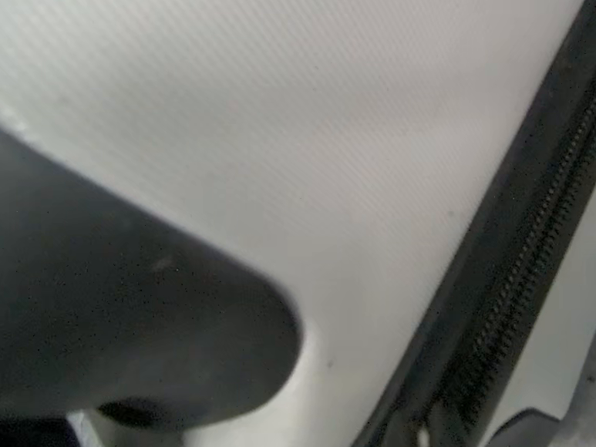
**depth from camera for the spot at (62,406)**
8cm

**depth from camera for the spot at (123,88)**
7cm

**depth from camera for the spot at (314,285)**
8cm

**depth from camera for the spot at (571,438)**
20cm

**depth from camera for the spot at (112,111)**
7cm

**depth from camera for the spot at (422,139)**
9cm

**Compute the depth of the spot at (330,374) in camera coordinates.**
9cm

